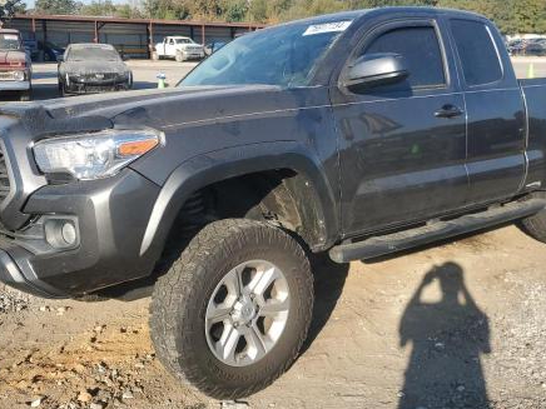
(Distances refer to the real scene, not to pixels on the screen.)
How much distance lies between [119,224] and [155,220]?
16 cm

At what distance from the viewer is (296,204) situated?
330 centimetres

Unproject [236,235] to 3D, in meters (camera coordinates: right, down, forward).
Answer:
(-0.18, 0.15, 2.93)

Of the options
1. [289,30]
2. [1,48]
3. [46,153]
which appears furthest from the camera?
[1,48]

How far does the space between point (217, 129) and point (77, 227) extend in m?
0.79

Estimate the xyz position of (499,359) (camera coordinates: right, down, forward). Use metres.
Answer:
(1.27, 0.87, 3.28)

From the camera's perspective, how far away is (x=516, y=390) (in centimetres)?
298

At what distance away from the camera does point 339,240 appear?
349 centimetres

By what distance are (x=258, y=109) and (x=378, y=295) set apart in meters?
1.82

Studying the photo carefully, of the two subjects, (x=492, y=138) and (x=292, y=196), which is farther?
(x=492, y=138)

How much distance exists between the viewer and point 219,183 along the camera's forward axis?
10.8 ft

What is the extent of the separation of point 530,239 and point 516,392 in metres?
2.66

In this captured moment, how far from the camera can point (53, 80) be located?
25175 millimetres

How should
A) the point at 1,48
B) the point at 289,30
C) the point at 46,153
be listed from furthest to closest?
the point at 1,48
the point at 289,30
the point at 46,153

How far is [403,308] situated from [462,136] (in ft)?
4.01

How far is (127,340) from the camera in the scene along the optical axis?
3703mm

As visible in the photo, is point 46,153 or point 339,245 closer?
point 46,153

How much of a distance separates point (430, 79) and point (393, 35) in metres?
0.38

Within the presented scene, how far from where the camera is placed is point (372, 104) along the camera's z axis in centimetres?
340

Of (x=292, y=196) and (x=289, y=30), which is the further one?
(x=289, y=30)

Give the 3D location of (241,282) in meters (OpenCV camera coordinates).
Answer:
(-0.16, 0.39, 3.01)

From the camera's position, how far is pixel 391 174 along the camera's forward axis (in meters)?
3.47

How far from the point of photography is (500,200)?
4275mm
